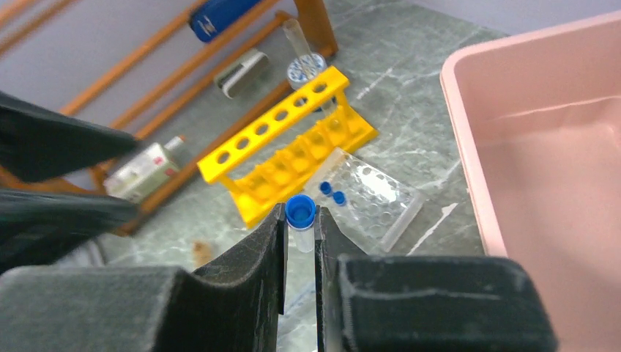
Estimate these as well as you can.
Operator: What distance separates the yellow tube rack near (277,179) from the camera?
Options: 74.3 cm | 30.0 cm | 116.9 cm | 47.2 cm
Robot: 47.2 cm
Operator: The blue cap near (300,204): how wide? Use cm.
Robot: 1.3 cm
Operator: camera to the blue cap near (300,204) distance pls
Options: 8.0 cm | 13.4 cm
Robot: 13.4 cm
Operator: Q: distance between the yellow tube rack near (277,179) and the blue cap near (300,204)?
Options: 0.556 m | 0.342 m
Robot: 0.342 m
